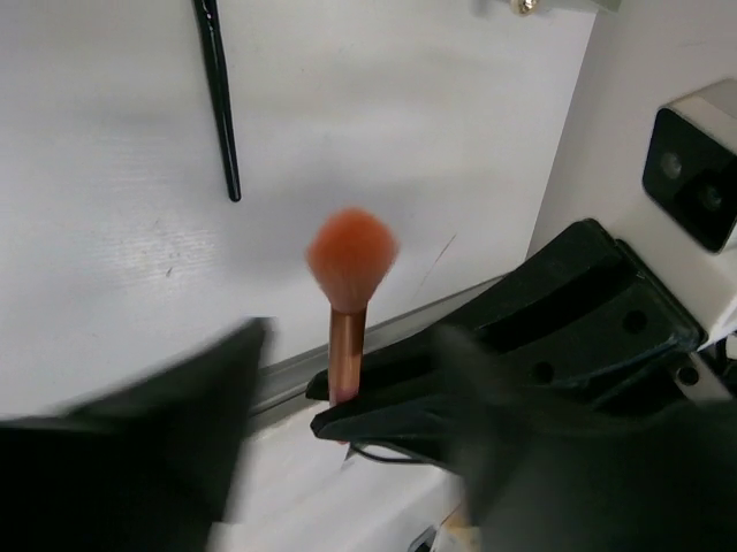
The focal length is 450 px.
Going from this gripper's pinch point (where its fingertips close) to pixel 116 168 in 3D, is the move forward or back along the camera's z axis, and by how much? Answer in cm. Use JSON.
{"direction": "forward", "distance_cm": 10.0}

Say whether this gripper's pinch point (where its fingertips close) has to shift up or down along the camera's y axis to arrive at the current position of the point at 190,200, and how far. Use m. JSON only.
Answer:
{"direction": "up", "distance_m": 0.067}

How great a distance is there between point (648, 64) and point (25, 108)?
0.67m

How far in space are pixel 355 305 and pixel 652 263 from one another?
0.11 meters

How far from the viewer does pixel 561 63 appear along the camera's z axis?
1.793 feet

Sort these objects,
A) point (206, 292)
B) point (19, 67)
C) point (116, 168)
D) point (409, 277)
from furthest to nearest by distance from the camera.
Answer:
point (409, 277) > point (206, 292) > point (116, 168) > point (19, 67)

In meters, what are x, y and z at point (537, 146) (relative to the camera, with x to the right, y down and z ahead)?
(0.219, -0.173, 0.583)

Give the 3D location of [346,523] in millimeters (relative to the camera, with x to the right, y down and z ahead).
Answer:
(-31, 337, 620)

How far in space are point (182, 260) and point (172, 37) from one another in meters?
0.13

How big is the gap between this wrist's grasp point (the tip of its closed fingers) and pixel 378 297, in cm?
31.8

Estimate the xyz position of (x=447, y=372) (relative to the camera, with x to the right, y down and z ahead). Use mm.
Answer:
(20, 23, 115)

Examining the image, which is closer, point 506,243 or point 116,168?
point 116,168

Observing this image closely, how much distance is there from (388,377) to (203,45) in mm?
216

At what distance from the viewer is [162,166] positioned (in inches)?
10.47

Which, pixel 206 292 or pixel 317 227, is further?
pixel 317 227

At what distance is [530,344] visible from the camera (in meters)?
0.16

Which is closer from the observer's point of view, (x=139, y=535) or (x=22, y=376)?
(x=139, y=535)

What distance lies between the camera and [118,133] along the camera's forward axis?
0.796ft

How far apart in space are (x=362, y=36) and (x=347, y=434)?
287mm

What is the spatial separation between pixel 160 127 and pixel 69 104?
4.5 centimetres

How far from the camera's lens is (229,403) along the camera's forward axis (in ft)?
0.34

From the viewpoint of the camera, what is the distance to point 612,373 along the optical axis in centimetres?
15.4

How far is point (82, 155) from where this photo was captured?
0.23m

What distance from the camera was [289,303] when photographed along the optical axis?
1.253 feet

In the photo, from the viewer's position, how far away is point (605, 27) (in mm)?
583

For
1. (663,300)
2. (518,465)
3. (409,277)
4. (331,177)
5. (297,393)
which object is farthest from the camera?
(409,277)

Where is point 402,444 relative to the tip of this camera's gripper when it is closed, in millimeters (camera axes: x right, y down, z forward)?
(19, 48, 27)
